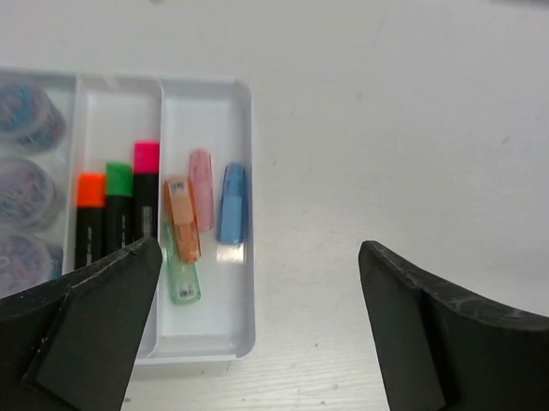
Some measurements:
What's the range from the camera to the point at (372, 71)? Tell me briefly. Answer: The camera sees the point at (372, 71) at a depth of 0.460 m.
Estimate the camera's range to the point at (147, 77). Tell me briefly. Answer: Measured from the camera, the point at (147, 77) is 0.370 m away.
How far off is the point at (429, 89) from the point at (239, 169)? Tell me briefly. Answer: The point at (239, 169) and the point at (429, 89) sit about 0.275 m from each other.
